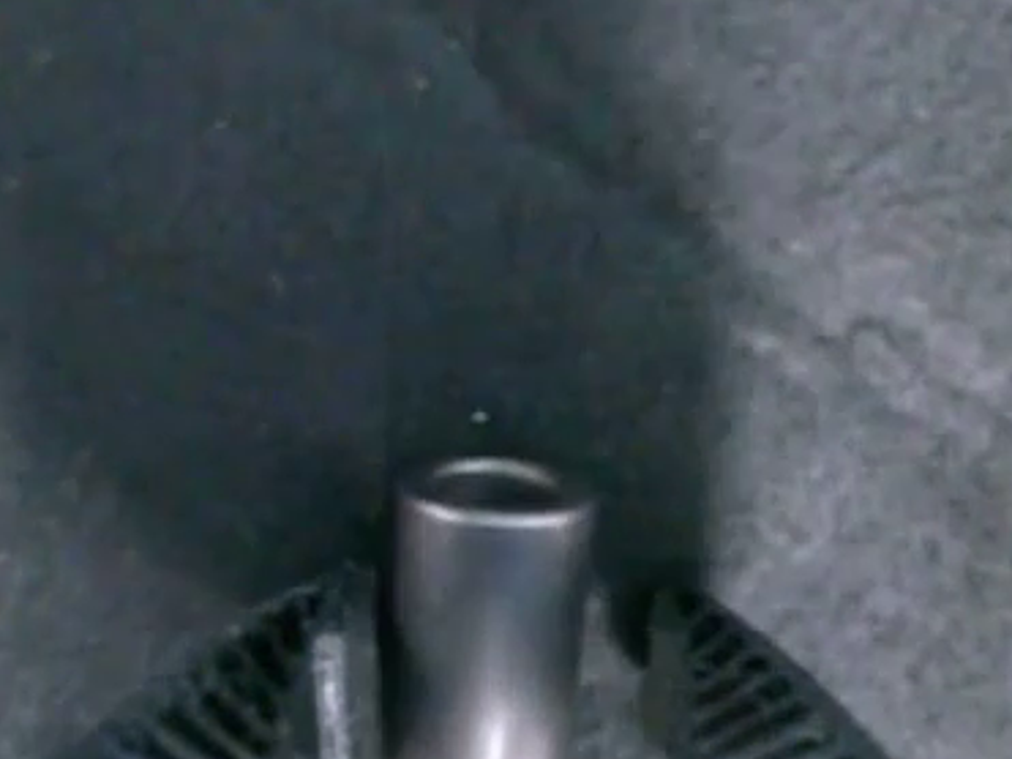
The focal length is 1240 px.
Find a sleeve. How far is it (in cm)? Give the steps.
Location: (492, 659)
Edge pixels: (390, 654), (577, 673)
Apparent span = √((577 - 390)² + (673 - 654)²) = 188 px
True span ≈ 1.8 cm
Depth = focal length · true span / apparent span = 1240 · 1.8 / 188 = 11.9 cm
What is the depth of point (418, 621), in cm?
11.2
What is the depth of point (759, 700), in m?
0.105
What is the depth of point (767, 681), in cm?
10.7
